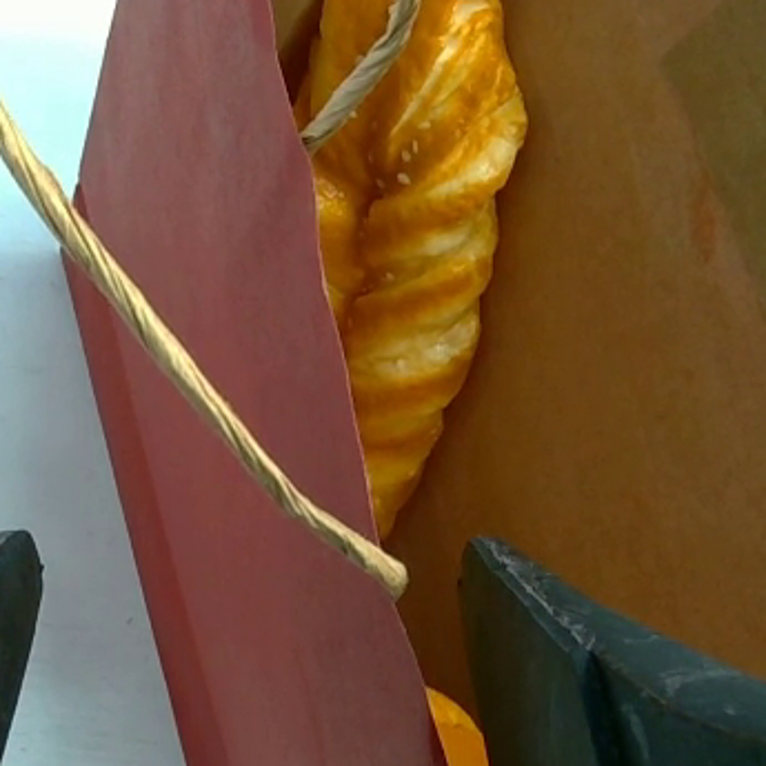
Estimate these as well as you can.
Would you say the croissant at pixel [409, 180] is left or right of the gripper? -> Right.
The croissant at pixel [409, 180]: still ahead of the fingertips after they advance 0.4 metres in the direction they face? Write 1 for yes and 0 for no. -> 0
